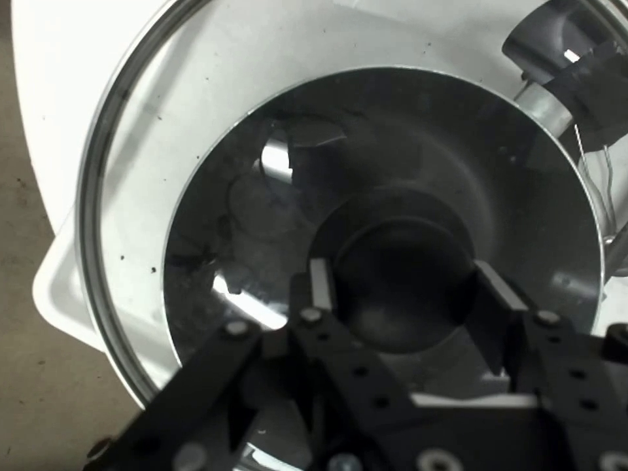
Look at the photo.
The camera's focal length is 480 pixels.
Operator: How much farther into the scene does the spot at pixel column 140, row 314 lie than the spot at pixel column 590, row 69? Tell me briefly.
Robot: The spot at pixel column 140, row 314 sits 15.1cm further back.
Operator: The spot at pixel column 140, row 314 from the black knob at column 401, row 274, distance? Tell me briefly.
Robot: 29.8cm or so.
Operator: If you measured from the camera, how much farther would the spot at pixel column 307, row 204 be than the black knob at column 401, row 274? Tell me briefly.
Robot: Close to 5.1cm.
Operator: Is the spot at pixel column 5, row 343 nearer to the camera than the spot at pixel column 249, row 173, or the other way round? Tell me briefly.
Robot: The spot at pixel column 249, row 173, it seems.
